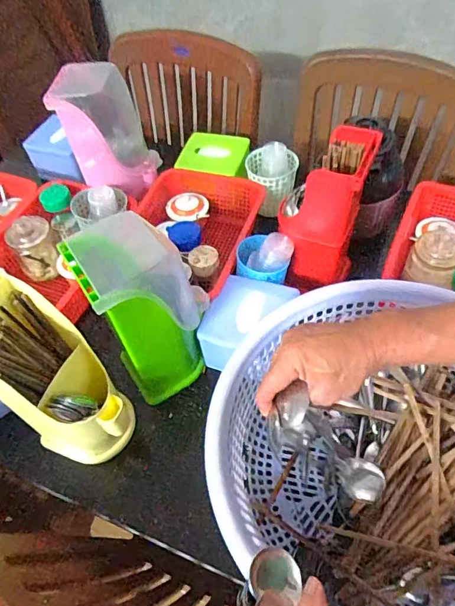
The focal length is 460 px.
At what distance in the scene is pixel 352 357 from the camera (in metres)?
0.429

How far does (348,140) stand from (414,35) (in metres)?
1.029

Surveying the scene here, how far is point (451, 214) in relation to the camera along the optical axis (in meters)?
0.813

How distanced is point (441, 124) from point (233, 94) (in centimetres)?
44.5

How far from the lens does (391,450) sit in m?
0.599

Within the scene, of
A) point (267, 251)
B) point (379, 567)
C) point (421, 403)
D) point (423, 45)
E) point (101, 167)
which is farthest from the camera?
point (423, 45)

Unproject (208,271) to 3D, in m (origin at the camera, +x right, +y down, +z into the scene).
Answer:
(-0.031, -0.051, 0.746)

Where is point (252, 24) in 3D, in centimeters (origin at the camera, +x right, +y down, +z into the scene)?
(9.1, -101.2, 165.7)

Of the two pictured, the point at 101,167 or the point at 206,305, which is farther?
the point at 101,167

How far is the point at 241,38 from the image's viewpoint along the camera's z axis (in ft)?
5.658

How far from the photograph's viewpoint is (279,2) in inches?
61.34

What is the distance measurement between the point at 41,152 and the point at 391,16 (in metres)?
1.203

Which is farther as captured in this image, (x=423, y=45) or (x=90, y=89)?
(x=423, y=45)

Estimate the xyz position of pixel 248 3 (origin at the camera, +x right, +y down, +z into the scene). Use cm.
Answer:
(7.3, -104.2, 158.4)

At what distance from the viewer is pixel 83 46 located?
139.8 cm

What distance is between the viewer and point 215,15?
1.641m

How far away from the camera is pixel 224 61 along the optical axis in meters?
0.962

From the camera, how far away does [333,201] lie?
63.3cm

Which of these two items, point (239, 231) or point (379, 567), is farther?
point (239, 231)

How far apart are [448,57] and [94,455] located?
1.464 m

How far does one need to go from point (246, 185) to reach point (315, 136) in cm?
33.2

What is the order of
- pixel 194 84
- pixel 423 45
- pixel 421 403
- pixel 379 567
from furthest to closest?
pixel 423 45 > pixel 194 84 > pixel 421 403 > pixel 379 567

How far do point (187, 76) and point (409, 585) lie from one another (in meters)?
1.014
